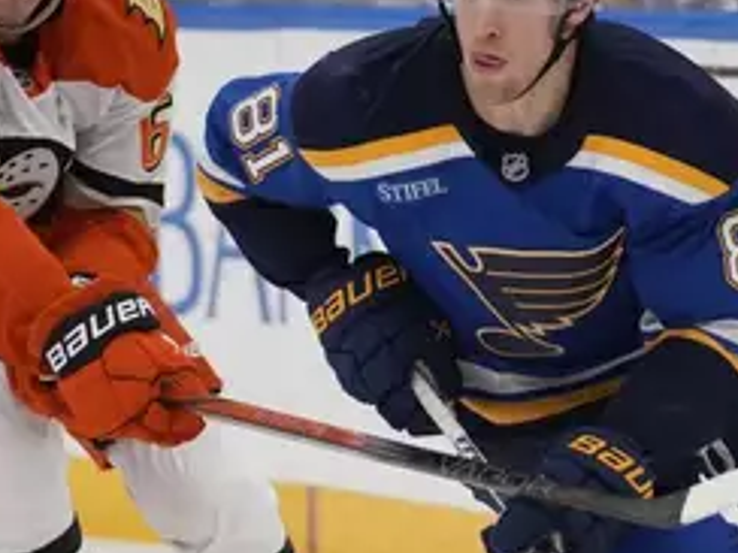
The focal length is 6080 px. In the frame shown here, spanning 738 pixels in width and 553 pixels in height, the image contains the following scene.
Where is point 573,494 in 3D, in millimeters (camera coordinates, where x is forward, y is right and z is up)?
(5490, 185, -197)

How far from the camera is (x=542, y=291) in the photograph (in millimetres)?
5880

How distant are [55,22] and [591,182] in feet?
3.50

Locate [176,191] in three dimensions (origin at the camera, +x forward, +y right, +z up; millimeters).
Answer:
(10038, -317, 140)

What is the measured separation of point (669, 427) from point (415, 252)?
1.56 feet

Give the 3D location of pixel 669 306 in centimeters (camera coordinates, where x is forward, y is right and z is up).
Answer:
(571, 28, -3)

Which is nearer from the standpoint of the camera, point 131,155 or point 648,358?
point 648,358

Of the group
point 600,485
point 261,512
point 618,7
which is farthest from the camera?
point 618,7

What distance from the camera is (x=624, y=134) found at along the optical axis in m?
5.67

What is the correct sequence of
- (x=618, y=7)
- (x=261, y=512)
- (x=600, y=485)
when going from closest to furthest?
1. (x=600, y=485)
2. (x=261, y=512)
3. (x=618, y=7)

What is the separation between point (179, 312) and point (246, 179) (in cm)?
405

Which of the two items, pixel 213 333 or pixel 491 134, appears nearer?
pixel 491 134

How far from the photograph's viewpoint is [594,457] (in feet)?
18.2

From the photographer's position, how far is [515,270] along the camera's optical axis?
5.86 metres

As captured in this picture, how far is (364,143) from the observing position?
586cm

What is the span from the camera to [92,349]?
19.9 feet

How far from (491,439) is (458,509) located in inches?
127

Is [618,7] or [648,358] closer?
[648,358]

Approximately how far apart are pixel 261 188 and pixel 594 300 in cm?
42

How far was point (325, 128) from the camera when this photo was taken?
19.5 ft

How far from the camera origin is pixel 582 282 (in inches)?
231

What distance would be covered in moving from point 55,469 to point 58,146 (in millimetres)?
369

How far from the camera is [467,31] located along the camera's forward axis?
564cm
